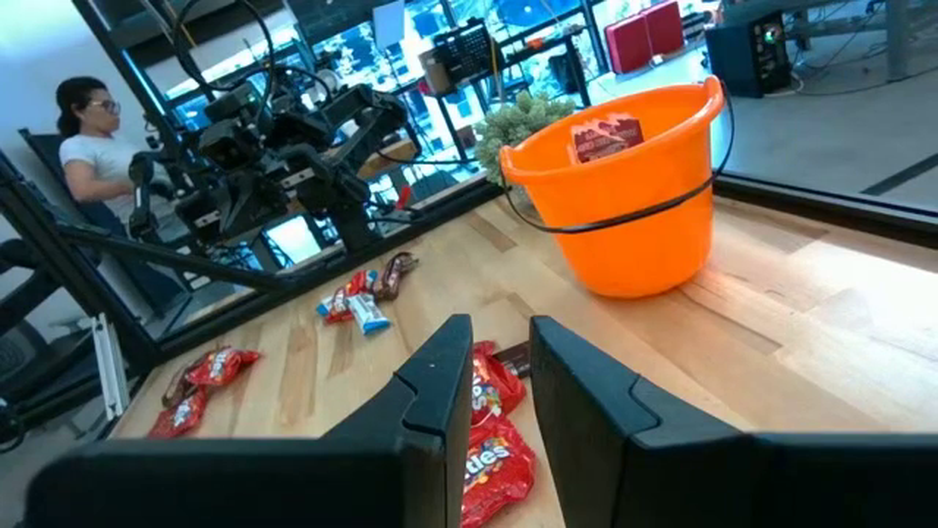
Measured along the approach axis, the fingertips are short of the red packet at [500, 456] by fourteen centimetres.
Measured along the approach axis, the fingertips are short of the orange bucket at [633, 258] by twenty-four centimetres.
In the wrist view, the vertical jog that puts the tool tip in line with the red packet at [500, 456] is sixteen centimetres down.
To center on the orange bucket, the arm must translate right.
